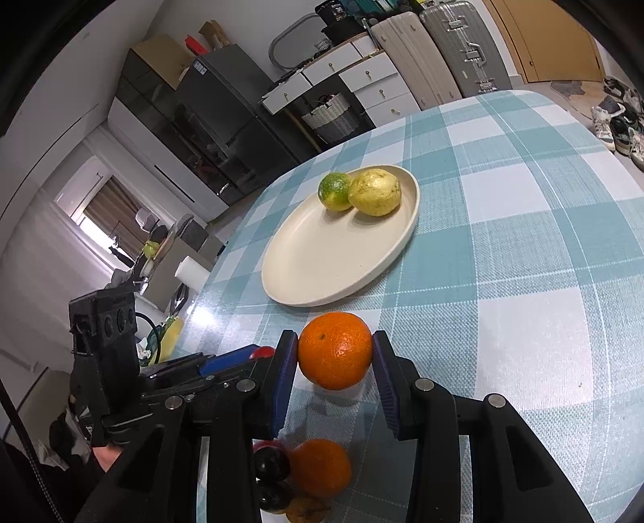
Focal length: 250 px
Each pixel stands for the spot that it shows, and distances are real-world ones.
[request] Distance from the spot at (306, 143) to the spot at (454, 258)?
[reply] approx. 218.2 cm
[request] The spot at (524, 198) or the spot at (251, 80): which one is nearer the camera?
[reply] the spot at (524, 198)
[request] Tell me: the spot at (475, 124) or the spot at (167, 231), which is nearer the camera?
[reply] the spot at (475, 124)
